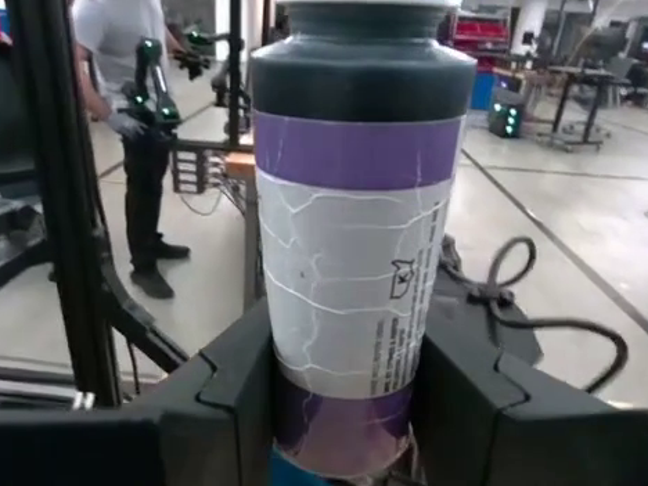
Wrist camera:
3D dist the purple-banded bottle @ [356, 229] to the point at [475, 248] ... 3.13 metres
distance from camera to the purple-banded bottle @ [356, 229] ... 0.06 metres
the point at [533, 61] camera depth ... 5.14 metres
